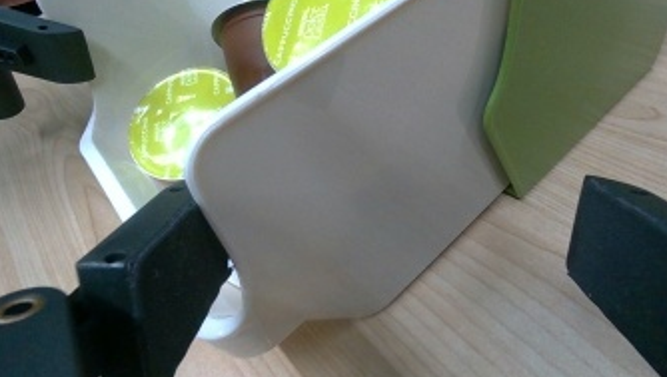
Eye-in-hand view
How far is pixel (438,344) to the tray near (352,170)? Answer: 8.9 cm
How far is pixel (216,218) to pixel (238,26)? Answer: 10.8 cm
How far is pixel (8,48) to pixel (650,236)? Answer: 20.0 cm
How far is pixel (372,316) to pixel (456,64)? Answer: 9.8 cm
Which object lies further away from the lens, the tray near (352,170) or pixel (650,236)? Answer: The tray near (352,170)
